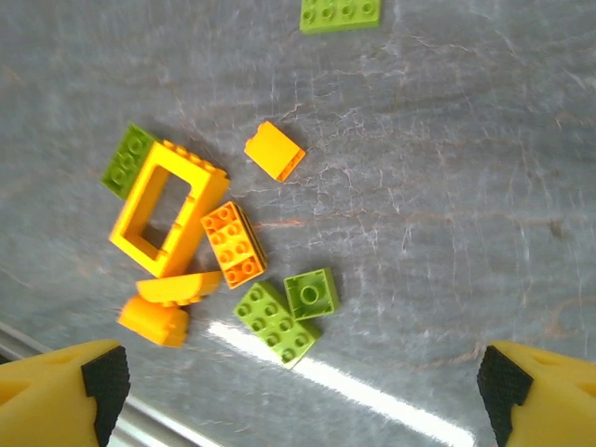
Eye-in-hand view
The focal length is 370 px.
Say how far the table located at [447, 186] is from the green bricks located at [279, 321]. No need to be exact. -> 16 centimeters.
Range to the point at [209, 418]? No need to be exact. -> 31 centimeters.
Which one's further back, the green bricks located at [279, 321] or the point at [221, 276]? -> The point at [221, 276].
i need the depth for the table located at [447, 186]
No need to be exact. -> 26 centimeters.
What's the range from the camera to the point at [564, 403]? No need to be exact. -> 6 centimeters.
Determine whether the point at [110, 72] or the point at [474, 297] is closer to the camera. -> The point at [474, 297].
Find the depth of the point at [4, 203]. No need to be exact. -> 41 centimeters.
